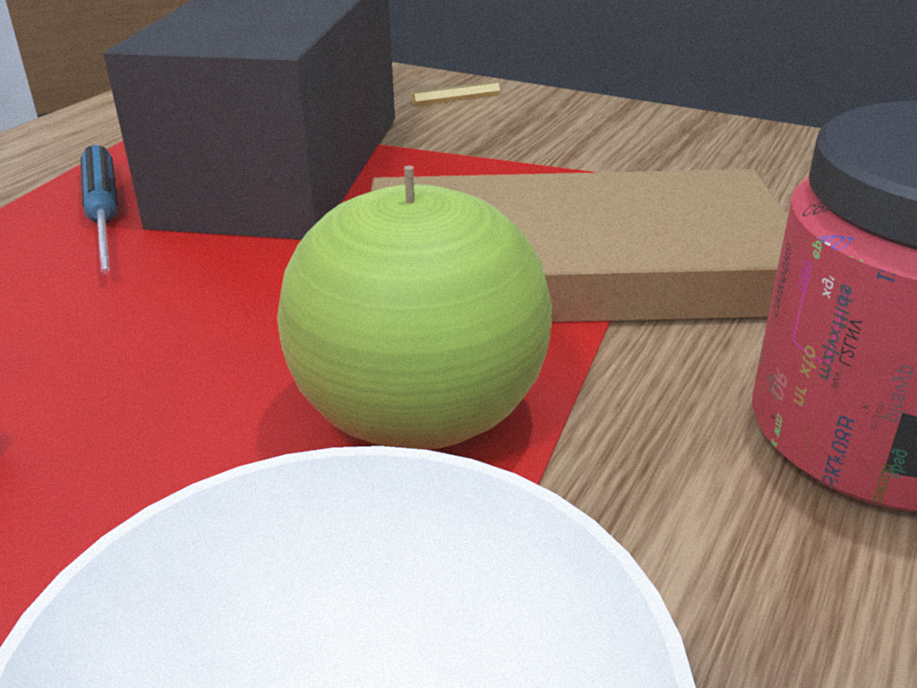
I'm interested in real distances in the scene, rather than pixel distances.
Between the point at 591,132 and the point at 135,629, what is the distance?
15.42 inches

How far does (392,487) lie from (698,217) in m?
0.206

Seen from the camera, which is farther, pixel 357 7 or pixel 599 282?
pixel 357 7

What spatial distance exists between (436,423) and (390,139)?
293mm

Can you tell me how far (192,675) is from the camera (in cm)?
20.3

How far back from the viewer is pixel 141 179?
40.1 cm

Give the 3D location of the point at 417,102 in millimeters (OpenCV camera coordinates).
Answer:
(-24, -145, 553)

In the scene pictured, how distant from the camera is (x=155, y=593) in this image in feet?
0.663

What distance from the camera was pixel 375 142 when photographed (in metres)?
0.490

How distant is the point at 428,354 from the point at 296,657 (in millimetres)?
80

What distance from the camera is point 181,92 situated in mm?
376

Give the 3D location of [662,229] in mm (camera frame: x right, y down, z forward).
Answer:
(80, -45, 361)

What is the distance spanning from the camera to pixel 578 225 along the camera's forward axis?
1.198 ft

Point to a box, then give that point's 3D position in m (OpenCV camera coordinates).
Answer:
[252, 111], at (-0.084, -0.095, 0.375)

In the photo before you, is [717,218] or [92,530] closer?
[92,530]

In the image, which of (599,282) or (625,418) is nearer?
(625,418)

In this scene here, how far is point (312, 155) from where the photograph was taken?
387 millimetres

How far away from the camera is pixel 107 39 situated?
3.206m
